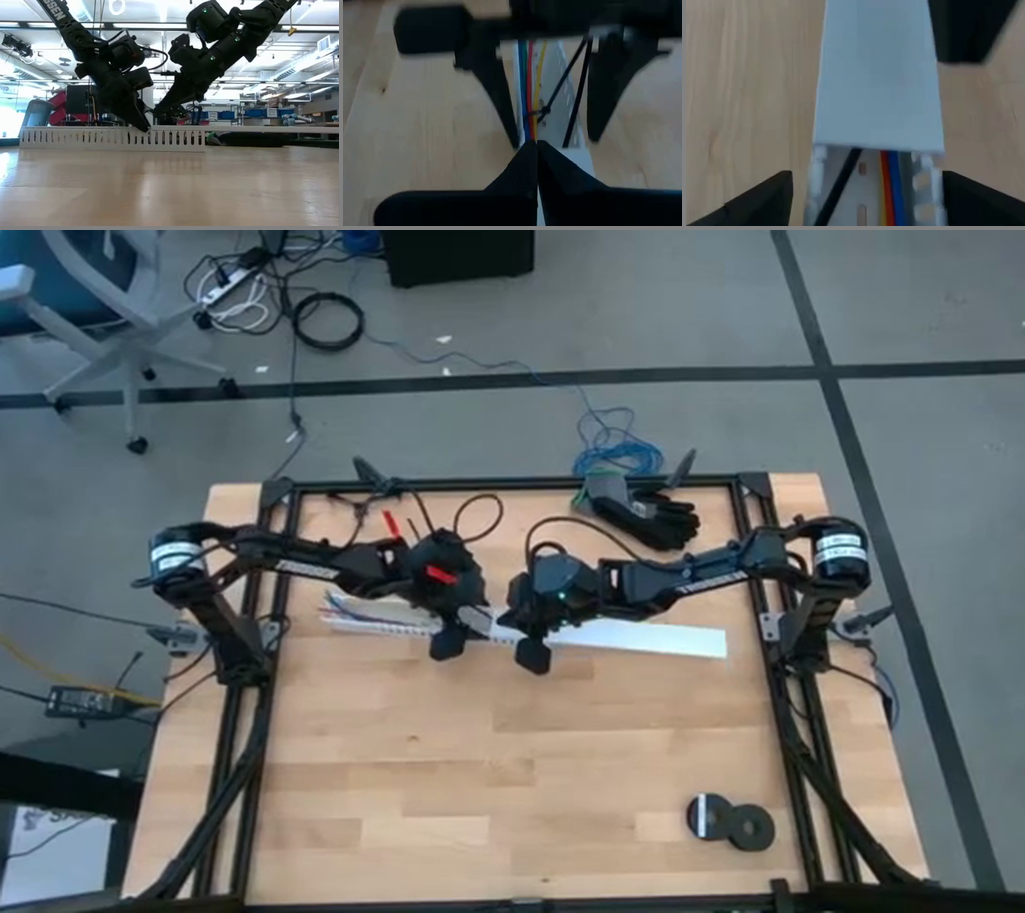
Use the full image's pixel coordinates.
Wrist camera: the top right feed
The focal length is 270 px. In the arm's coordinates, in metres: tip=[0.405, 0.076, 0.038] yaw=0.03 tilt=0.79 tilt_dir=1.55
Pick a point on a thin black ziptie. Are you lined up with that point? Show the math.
Thin black ziptie: at (825, 216)
Where the gripper would land if lowered vertically: (862, 199)
Offset right in the image ≈ -0.018 m
Offset up in the image ≈ -0.008 m
Image right, in the arm's axes = (cos(yaw), sin(yaw)) = (cos(0.03), sin(0.03)) = (1.000, 0.030)
Image up, in the arm's axes = (-sin(yaw), cos(yaw)) = (-0.030, 1.000)
Move = offset right × image right + offset up × image up = -0.018 × (1.000, 0.030) + (-0.008) × (-0.030, 1.000) = (-0.018, -0.009) m
Target = tip + move = (0.405, 0.076) + (-0.018, -0.009) = (0.387, 0.067) m
Distance to move = √((-0.018)² + (-0.009)²) = 0.02012 m
Lined up (within 0.02 m)? 0.02012 ≥ 0.02, so no
